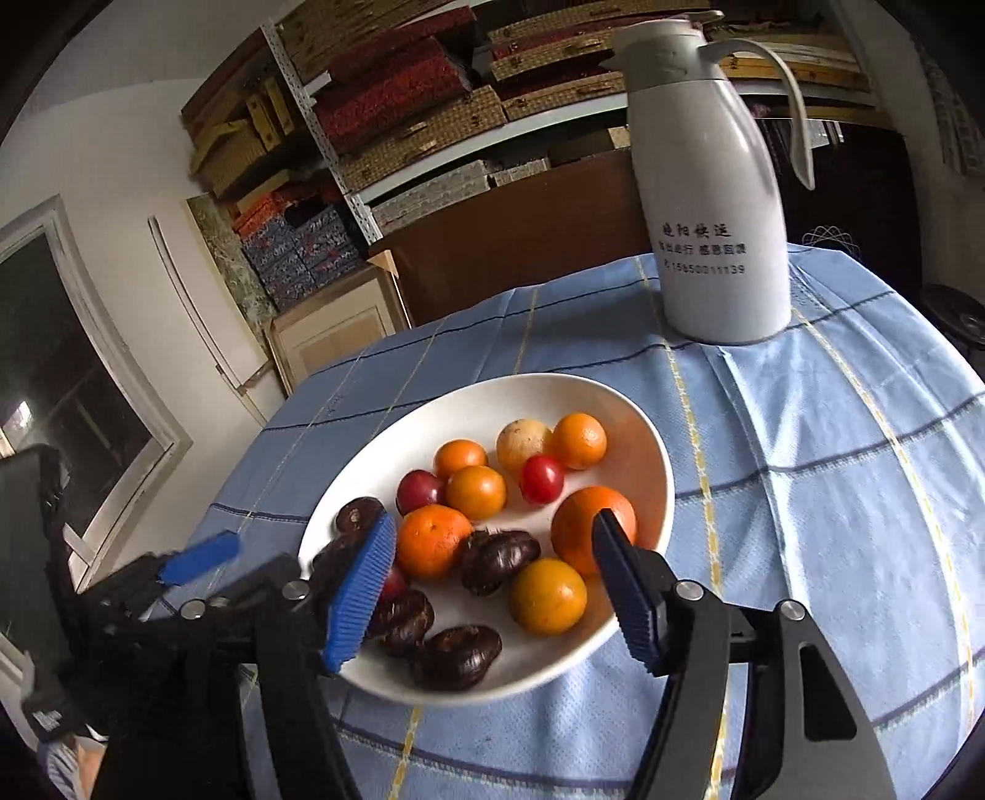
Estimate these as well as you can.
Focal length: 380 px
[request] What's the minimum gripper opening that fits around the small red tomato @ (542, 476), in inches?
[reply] My estimate is 1.1 inches.
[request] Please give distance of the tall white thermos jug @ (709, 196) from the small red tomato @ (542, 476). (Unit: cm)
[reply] Roughly 25.0 centimeters.
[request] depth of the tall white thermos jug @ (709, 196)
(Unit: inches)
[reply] 8.7 inches or so.
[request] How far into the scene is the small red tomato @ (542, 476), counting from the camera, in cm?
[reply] It's about 22.5 centimeters away.
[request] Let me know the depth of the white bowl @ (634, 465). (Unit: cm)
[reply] Estimated at 21.5 centimeters.
